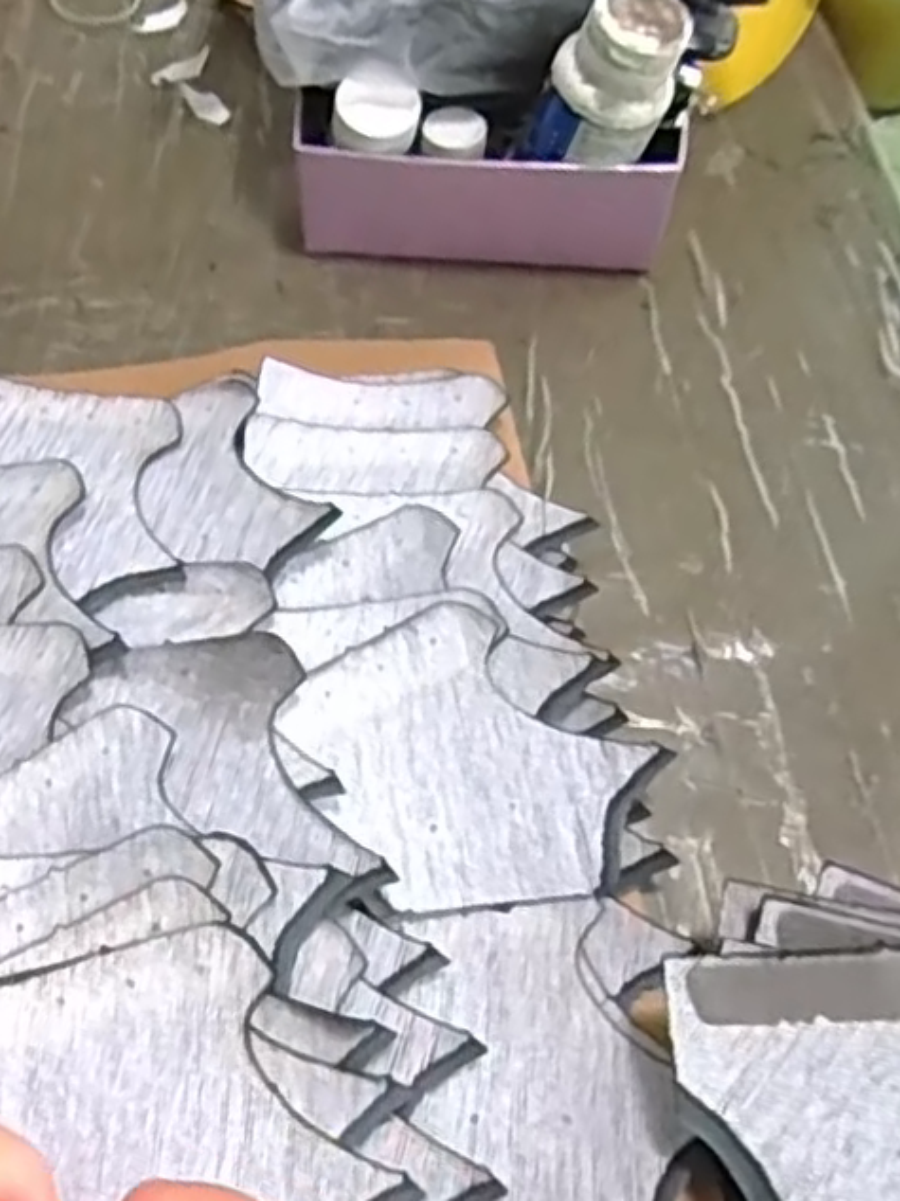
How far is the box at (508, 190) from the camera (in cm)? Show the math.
Opposite edges: (294, 171), (674, 201)
True span ≈ 17.3 cm
Apparent span = sqrt((674 - 294)^2 + (201 - 171)^2) = 381 px
Focal length ≈ 1120 px
Depth = focal length * true span / apparent span = 1120 * 17.3 / 381 = 50.9 cm
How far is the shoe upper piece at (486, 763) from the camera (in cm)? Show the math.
Opposite edges: (312, 673), (594, 893)
True span ≈ 12.0 cm
Apparent span = sqrt((594 - 312)^2 + (893 - 673)^2) = 358 px
Depth = focal length * true span / apparent span = 1120 * 12.0 / 358 = 37.5 cm
